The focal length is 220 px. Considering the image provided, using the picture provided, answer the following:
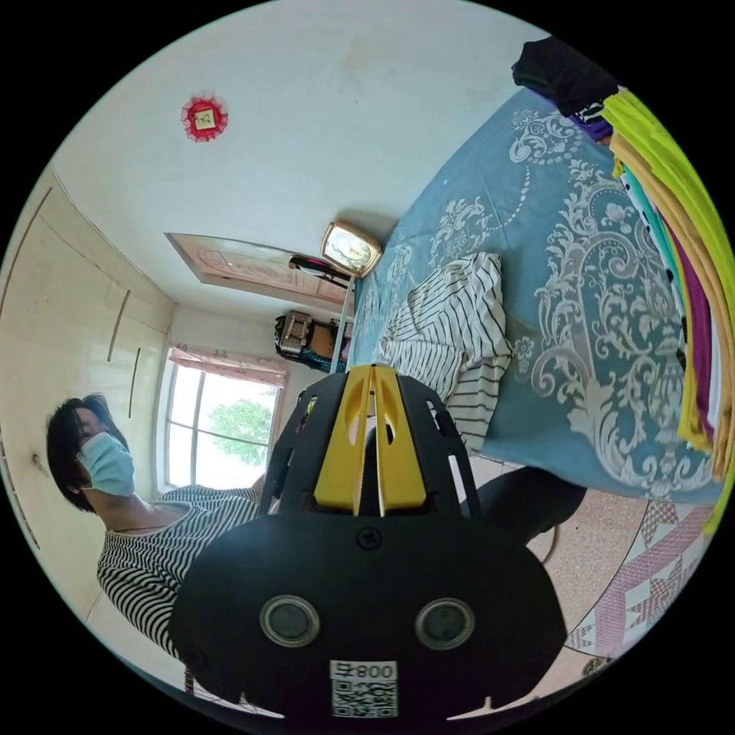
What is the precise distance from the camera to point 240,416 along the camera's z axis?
4750 mm

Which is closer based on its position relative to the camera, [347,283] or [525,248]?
[525,248]

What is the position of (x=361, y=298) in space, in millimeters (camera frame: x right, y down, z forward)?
(-89, -762, 2075)

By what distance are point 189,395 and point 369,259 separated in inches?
216.08

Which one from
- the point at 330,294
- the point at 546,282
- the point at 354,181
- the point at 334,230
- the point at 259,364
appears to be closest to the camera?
the point at 546,282

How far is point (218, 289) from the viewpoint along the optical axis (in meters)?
3.22

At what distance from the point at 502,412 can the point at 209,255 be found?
11.788 ft

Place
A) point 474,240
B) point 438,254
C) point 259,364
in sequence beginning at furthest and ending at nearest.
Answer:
point 259,364, point 438,254, point 474,240

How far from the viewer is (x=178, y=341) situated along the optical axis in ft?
13.09

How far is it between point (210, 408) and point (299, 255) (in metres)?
4.57

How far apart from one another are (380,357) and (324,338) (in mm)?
3264

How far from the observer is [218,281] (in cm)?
304.1

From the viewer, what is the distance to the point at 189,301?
12.437 feet

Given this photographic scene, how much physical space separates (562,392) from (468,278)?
0.47 metres

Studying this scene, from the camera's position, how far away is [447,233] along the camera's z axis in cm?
80.9

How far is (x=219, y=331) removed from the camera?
433.0cm

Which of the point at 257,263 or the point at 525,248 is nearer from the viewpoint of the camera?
the point at 525,248

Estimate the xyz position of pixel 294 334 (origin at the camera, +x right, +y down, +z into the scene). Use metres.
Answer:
(-1.442, -0.742, 3.873)

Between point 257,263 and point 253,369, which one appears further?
point 253,369

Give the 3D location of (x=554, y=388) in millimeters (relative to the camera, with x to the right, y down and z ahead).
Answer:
(360, 28, 327)

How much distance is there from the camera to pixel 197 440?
4.36m

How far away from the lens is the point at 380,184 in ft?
3.61

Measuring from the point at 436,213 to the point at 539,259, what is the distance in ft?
2.56
